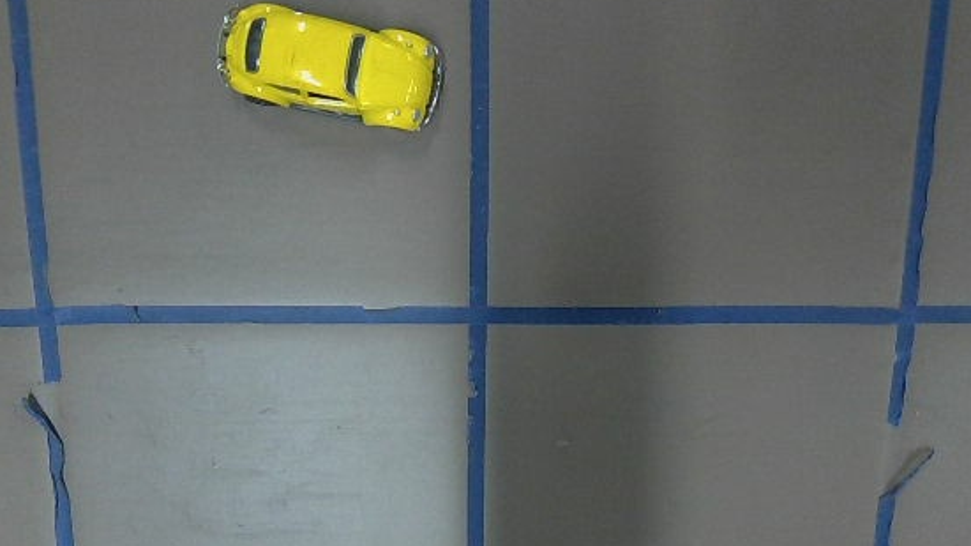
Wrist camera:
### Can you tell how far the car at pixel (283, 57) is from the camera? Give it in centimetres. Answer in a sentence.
The car at pixel (283, 57) lies at roughly 40.9 centimetres from the camera.

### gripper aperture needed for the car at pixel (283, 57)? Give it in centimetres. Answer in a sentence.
The width of the car at pixel (283, 57) is 4.6 centimetres.

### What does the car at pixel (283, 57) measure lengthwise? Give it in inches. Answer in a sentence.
In real life, the car at pixel (283, 57) is about 4.5 inches long.

